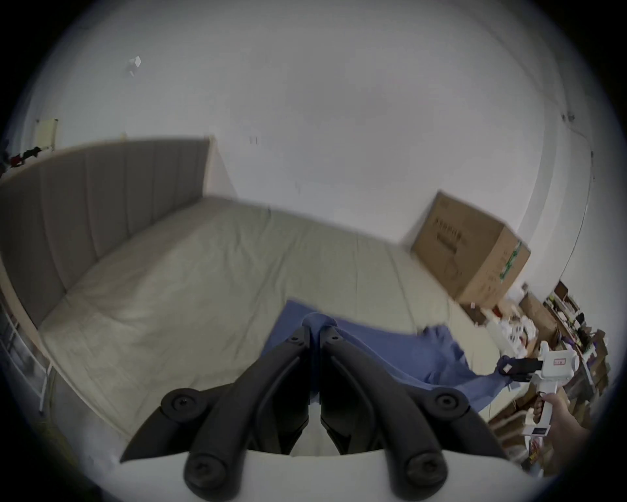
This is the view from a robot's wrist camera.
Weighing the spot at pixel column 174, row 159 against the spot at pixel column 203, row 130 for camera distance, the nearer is the spot at pixel column 174, row 159.
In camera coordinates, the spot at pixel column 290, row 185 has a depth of 1060 mm.
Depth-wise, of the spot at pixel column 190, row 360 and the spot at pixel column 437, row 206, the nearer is the spot at pixel column 190, row 360.
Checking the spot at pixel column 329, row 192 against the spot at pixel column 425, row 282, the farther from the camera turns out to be the spot at pixel column 329, row 192.
